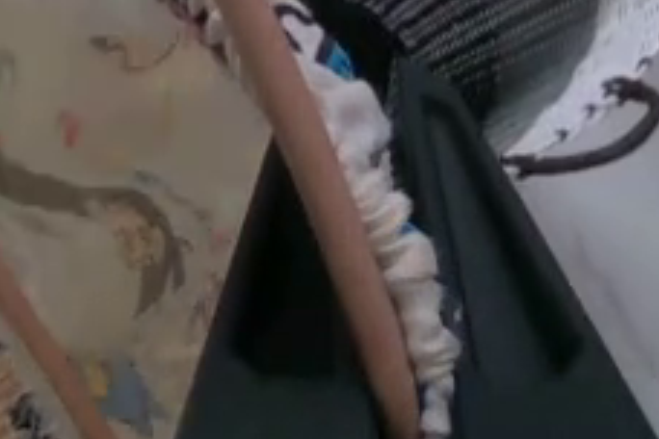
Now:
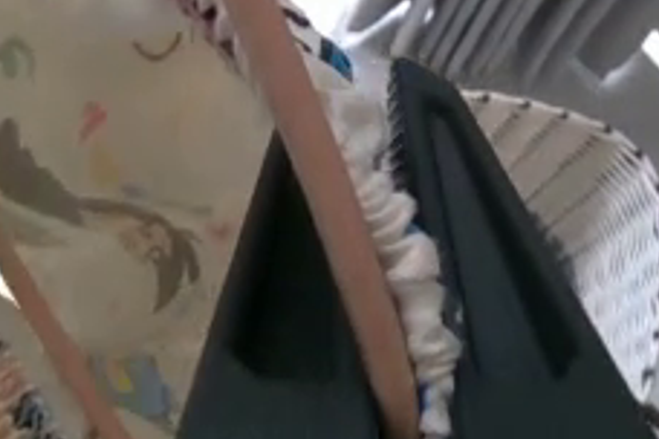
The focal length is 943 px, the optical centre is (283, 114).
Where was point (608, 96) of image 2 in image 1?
out of view
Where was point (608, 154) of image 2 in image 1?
out of view
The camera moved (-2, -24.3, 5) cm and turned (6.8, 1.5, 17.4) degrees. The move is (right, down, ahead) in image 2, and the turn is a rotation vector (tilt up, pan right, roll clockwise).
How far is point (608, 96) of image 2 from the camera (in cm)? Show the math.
Same point in image 1: out of view, so can't triangulate
Estimated depth: about 147.4 cm
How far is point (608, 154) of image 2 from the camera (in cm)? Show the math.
Same point in image 1: out of view, so can't triangulate
Estimated depth: about 90.7 cm
